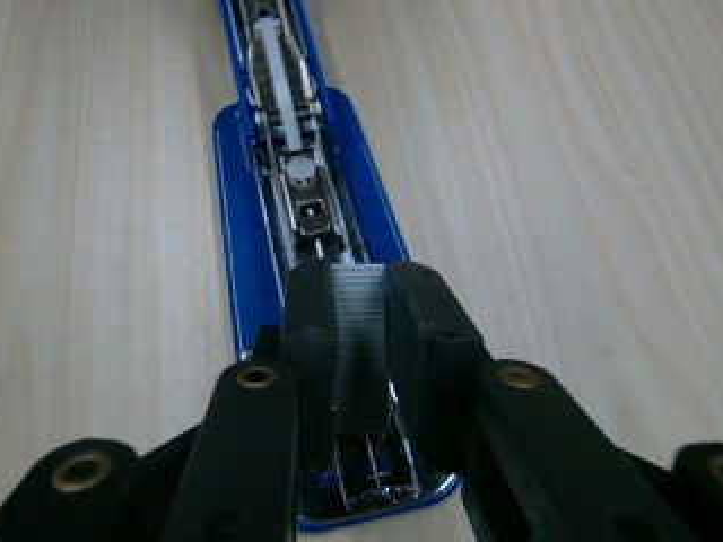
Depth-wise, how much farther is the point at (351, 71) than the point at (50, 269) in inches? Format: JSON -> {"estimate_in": 1.3}
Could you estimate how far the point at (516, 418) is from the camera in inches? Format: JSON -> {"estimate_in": 2.5}
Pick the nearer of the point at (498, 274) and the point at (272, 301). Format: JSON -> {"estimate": "point at (272, 301)"}
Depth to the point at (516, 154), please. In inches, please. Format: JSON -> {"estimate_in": 7.0}
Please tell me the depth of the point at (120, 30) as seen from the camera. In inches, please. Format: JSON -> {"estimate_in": 7.2}
